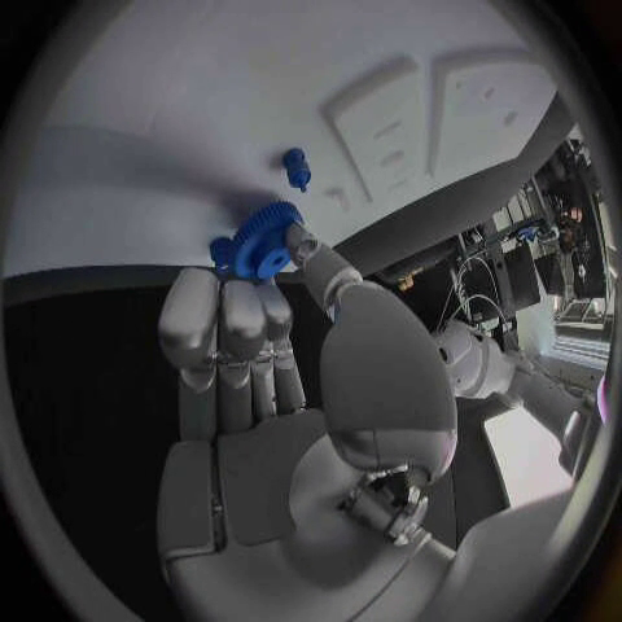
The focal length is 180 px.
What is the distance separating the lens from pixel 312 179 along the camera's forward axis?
114 mm

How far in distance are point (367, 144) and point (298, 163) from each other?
4.7 cm

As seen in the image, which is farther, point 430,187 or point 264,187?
point 430,187

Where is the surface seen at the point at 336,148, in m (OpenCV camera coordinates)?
(0.019, -0.083, 0.092)

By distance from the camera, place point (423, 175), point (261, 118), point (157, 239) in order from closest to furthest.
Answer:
point (261, 118)
point (157, 239)
point (423, 175)

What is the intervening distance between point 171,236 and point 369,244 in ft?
1.024

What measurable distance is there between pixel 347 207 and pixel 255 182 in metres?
0.102

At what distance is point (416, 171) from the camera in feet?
0.406

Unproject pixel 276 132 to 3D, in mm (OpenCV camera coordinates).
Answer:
(-15, -74, 72)

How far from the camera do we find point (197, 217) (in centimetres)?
10.3

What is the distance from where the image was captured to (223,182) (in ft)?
0.288

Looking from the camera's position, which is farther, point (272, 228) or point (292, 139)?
point (272, 228)

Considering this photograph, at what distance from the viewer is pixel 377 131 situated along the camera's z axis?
7.9 centimetres

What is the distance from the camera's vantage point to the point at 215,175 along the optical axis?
81mm

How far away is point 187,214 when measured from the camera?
0.314 feet

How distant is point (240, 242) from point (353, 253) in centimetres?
27.2

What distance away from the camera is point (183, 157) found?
0.061 meters
